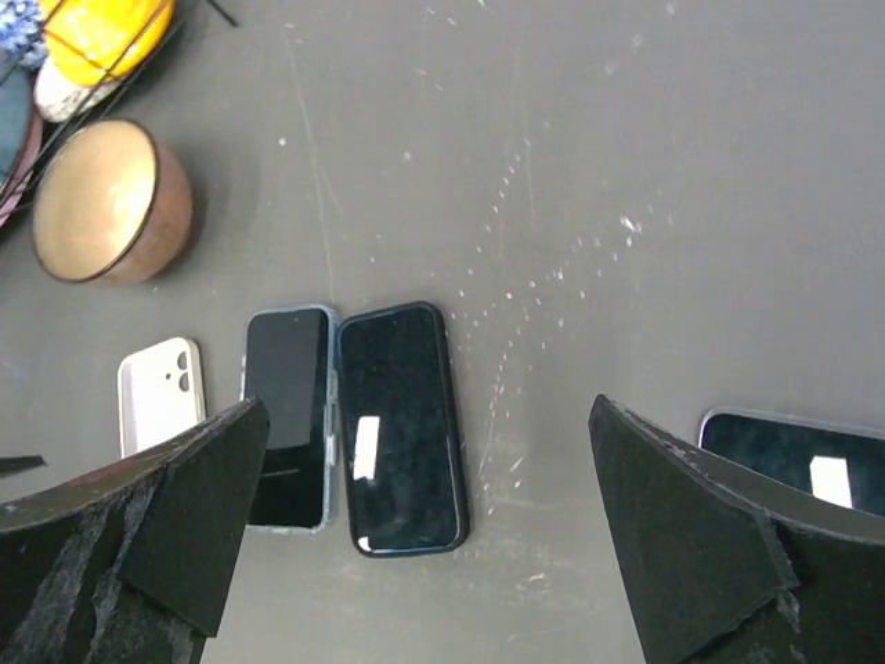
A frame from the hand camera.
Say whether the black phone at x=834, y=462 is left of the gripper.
Nope.
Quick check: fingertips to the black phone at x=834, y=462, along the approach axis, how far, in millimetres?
37 millimetres.
